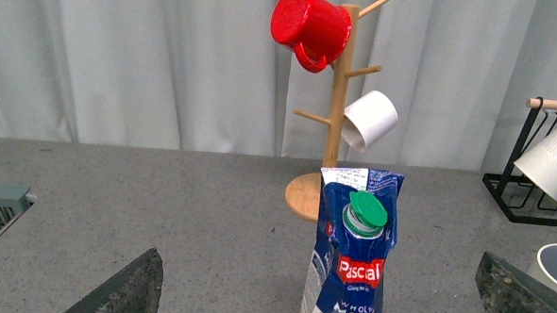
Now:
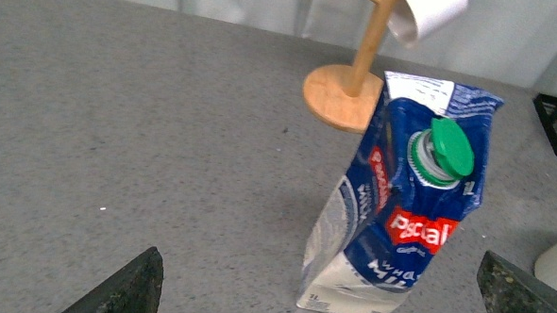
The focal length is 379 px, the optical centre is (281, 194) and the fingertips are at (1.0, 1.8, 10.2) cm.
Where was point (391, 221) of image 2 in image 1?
[338, 267]
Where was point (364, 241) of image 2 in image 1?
[327, 290]
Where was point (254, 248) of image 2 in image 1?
out of view
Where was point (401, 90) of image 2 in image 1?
[331, 178]
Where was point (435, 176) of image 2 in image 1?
[362, 230]
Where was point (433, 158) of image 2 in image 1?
[356, 218]
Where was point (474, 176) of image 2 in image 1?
[389, 226]
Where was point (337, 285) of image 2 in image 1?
out of view
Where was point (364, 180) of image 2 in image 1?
[326, 249]
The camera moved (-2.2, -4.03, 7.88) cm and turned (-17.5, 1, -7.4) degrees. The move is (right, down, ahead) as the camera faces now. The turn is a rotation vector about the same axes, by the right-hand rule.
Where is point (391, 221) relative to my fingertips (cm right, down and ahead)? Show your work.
Match in image 1: (338, 267)
Lens distortion: small
Without the rotation = (338, 267) rotated by (17.5, -1, 7.4) degrees = (328, 157)
Parallax in y = 157 - 221 = -64 px
Pixels from centre = 157 - 194 = -37 px
Depth = (focal length × move down - pixels from centre × move ahead) / parallax = (379 × (-4.03) - (-37) × 7.88) / (-64) = (-1527.37 - (-291.56)) / (-64) = -1235.81 / (-64) = 19.3 cm
Right of the camera = (x - centre x) × depth / focal length = (391 - 281) × 19.3 / 379 = 5.6 cm
Down from the camera = (y - centre y) × depth / focal length = (221 - 194) × 19.3 / 379 = 1.4 cm
Offset = (right, down, depth) - fingertips = (5.6, 1.4, 19.3) - (1.0, 1.8, 10.2) = (4.6, -0.4, 9.1) cm
Would closing now pinch that exact spot? no
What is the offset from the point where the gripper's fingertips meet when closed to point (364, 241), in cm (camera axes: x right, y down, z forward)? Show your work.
Match in image 1: (327, 290)
Lens distortion: small
Without the rotation = (327, 290) rotated by (17.5, -1, 7.4) degrees = (314, 177)
Parallax in y = 177 - 241 = -64 px
Pixels from centre = 177 - 194 = -17 px
Depth = (focal length × move down - pixels from centre × move ahead) / parallax = (379 × (-4.03) - (-17) × 7.88) / (-64) = (-1527.37 - (-133.96)) / (-64) = -1393.41 / (-64) = 21.8 cm
Right of the camera = (x - centre x) × depth / focal length = (364 - 281) × 21.8 / 379 = 4.8 cm
Down from the camera = (y - centre y) × depth / focal length = (241 - 194) × 21.8 / 379 = 2.7 cm
Offset = (right, down, depth) - fingertips = (4.8, 2.7, 21.8) - (1.0, 1.8, 10.2) = (3.8, 0.9, 11.6) cm
Would closing now pinch that exact spot? no
